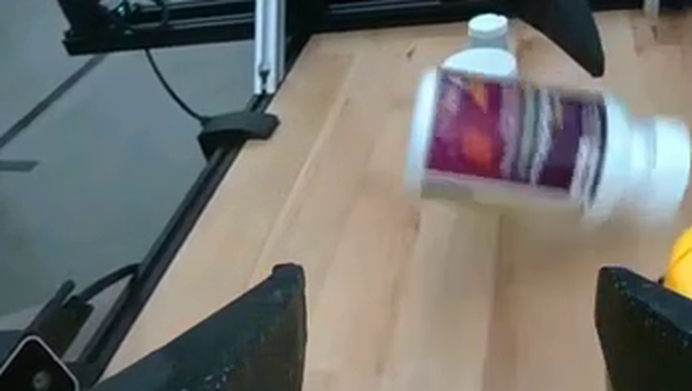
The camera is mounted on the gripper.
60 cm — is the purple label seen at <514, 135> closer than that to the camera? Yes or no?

yes

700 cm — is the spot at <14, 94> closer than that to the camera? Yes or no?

yes

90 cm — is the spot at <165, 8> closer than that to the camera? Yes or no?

yes

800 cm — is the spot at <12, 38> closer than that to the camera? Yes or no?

yes

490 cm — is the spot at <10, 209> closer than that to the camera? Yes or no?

yes

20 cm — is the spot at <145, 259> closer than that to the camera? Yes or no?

no

